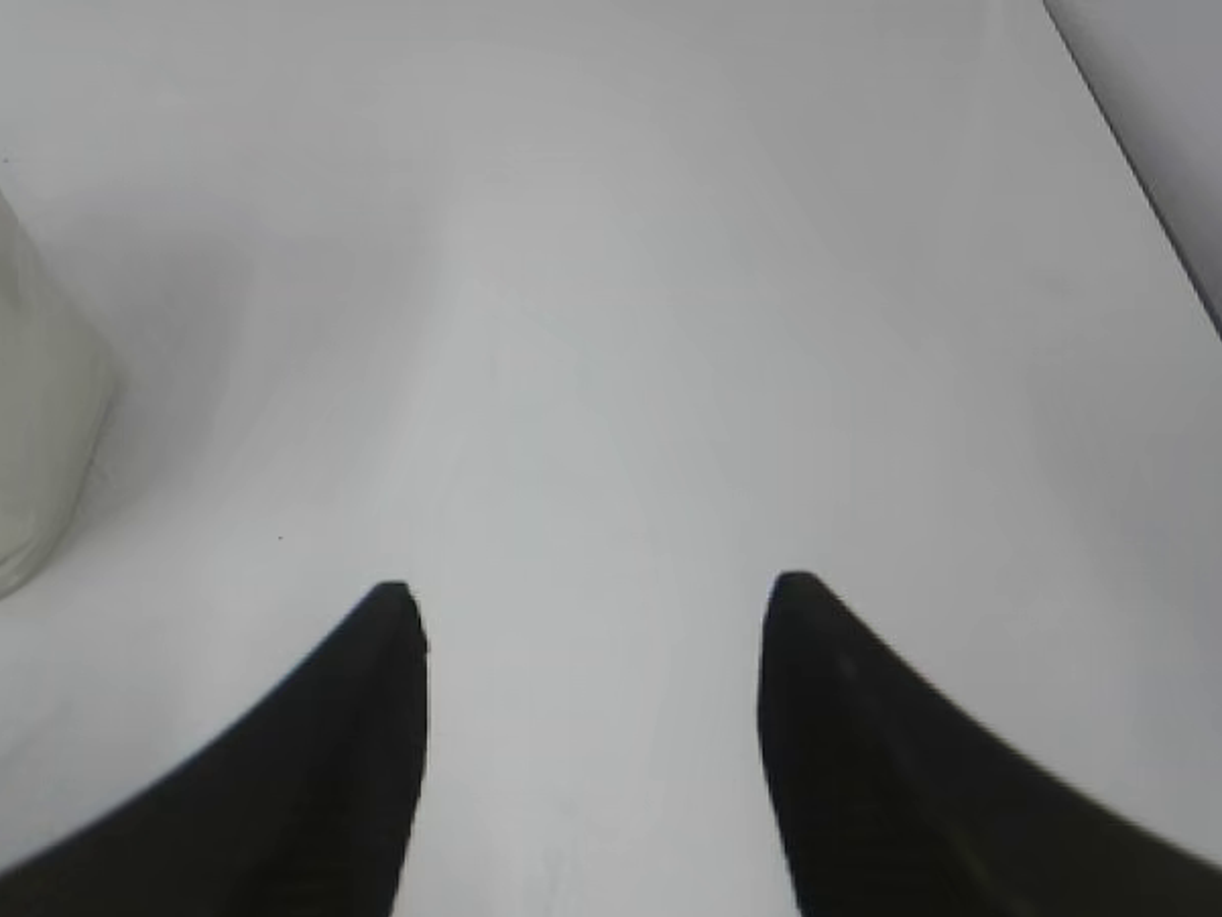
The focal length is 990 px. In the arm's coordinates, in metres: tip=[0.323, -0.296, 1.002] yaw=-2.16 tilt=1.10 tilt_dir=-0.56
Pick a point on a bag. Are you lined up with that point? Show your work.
Bag: pixel (13, 440)
Where the gripper would land if lowered vertically: below the image
Gap right in the image ≈ -0.212 m
Gap up in the image ≈ 0.176 m
Image right, in the arm's axes = (cos(yaw), sin(yaw)) = (cos(-2.16), sin(-2.16)) = (-0.556, -0.831)
Image up, in the arm's axes = (-sin(yaw), cos(yaw)) = (0.831, -0.556)
Move = gap right * image right + gap up * image up = -0.212 * (-0.556, -0.831) + 0.176 * (0.831, -0.556) = (0.264, 0.078) m
New position = tip + move = (0.323, -0.296) + (0.264, 0.078) = (0.587, -0.218) m
Distance to move = sqrt(0.264^2 + 0.078^2) = 0.275 m
Lined up (within 0.02 m)? 0.275 >= 0.02, so no
